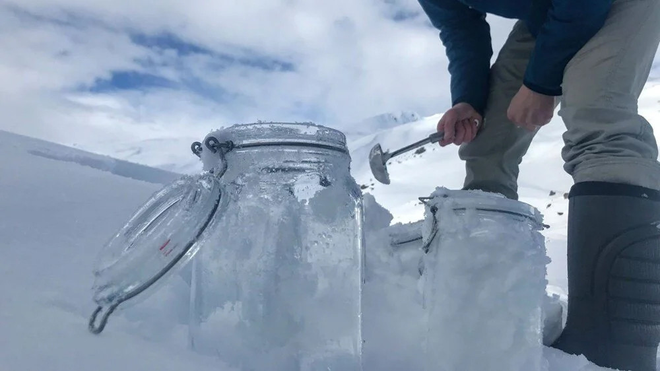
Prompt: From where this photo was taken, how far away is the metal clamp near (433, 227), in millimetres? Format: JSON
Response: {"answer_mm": 690}

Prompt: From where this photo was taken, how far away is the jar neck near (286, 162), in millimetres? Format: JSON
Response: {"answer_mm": 629}

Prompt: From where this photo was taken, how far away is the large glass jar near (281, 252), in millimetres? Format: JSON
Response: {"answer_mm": 603}

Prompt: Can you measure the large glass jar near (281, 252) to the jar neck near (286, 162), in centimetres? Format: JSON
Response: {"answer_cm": 7.9}

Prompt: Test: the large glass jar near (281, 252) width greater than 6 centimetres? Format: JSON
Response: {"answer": true}

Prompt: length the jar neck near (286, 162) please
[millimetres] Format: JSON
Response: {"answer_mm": 105}

